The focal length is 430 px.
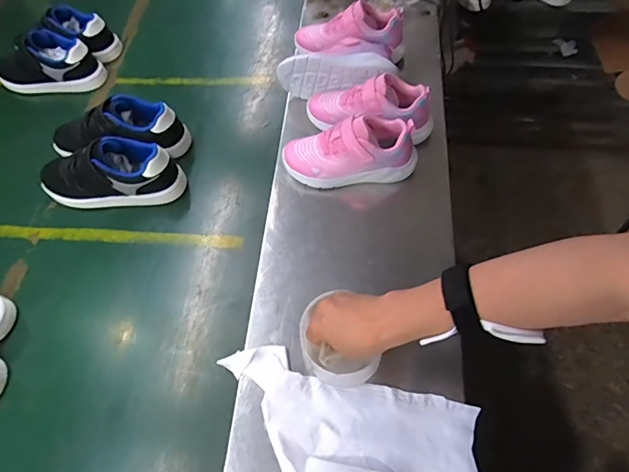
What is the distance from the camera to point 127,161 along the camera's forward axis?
0.70 m

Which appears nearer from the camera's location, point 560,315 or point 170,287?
point 560,315

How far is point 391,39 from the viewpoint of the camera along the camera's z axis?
2.399 ft

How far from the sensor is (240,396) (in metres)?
0.52

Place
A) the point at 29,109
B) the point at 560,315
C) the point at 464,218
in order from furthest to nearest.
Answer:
the point at 464,218, the point at 29,109, the point at 560,315

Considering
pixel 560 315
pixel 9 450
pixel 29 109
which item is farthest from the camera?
pixel 29 109

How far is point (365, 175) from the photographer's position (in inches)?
24.88

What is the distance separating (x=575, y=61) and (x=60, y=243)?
1386mm

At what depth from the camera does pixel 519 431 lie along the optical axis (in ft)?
3.55

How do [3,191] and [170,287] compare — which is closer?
[170,287]

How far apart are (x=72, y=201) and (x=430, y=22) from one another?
69.6cm

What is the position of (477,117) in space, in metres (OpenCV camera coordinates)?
(0.553, -0.402, 1.464)

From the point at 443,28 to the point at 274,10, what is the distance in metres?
0.42

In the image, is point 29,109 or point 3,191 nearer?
point 3,191

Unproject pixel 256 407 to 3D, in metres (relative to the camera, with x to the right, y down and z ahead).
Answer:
(-0.068, 0.201, 0.508)

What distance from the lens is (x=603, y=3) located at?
1.00 m

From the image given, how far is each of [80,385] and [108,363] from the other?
42 mm

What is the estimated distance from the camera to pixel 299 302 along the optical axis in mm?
559

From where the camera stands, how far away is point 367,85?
2.080 ft

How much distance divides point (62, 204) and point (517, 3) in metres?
1.10

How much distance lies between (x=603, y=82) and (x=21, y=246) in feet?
4.81

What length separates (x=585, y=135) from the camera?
145.7 cm

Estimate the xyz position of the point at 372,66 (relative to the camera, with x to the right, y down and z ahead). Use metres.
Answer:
(0.090, -0.264, 0.672)
